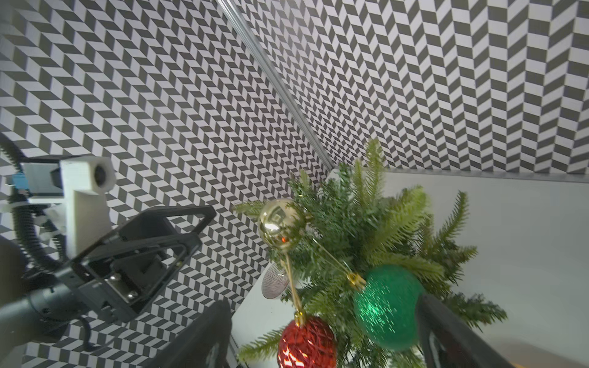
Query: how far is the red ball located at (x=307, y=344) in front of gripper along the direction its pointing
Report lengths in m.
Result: Estimated 0.048 m.
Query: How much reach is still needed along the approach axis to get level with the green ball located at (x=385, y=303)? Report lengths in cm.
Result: Close to 4.0 cm.
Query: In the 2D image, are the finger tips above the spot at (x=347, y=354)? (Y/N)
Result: Y.
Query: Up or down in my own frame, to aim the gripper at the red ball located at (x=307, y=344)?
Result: Go down.
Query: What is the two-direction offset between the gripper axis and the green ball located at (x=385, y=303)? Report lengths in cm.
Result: Move 5.5 cm right and 5.1 cm down.
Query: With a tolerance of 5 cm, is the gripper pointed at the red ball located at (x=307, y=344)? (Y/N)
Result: N
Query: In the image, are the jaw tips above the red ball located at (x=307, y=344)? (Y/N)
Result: Y.
